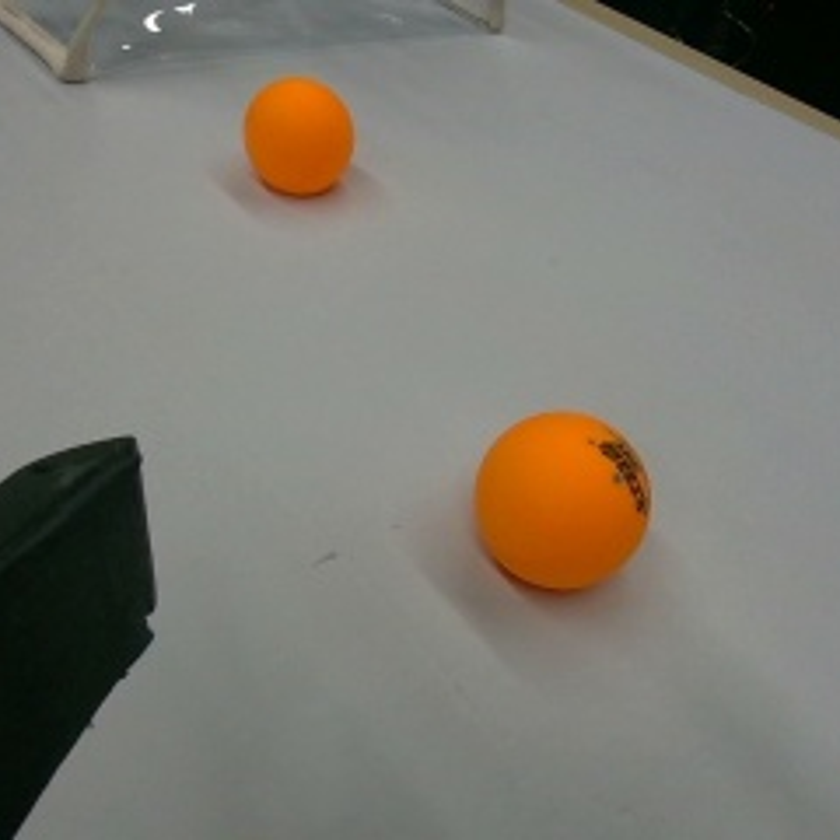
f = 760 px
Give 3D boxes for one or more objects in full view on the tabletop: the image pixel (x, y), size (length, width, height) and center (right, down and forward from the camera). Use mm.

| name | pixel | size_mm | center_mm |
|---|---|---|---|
| orange ping pong ball | [561, 498] | [35, 28, 39] | [29, 23, 168] |

